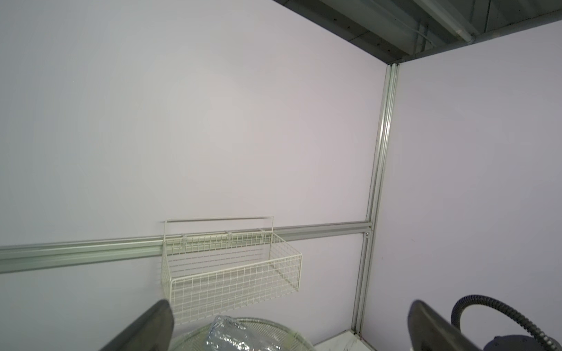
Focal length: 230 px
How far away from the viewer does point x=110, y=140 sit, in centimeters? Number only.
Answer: 45.7
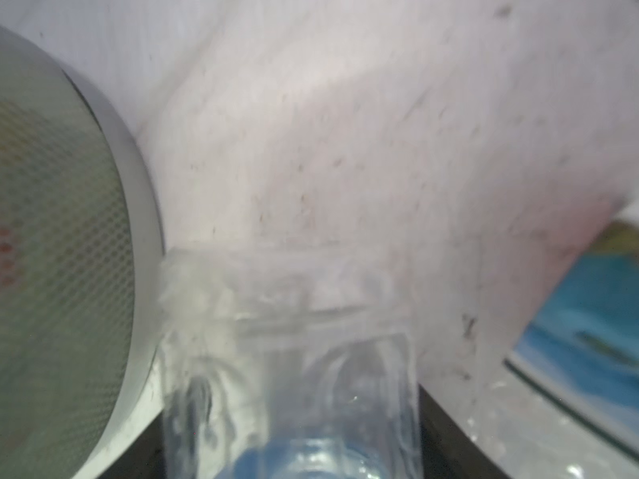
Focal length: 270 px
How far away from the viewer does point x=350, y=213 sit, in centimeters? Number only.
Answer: 10.0
